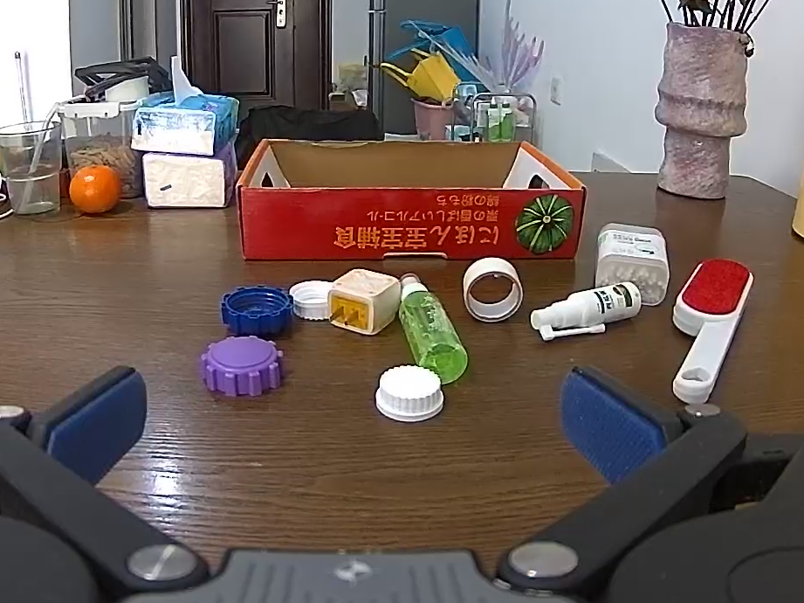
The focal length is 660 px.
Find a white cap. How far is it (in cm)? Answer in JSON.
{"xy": [409, 391], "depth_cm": 37.1}
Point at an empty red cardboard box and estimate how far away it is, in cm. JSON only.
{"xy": [408, 224], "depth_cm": 59.4}
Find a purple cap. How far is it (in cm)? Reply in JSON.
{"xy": [242, 365], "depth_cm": 39.5}
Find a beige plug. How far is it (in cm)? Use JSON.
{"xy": [364, 300], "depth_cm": 46.0}
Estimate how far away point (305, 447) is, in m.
0.34
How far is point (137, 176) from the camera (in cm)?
78.8
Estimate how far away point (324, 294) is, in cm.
49.7
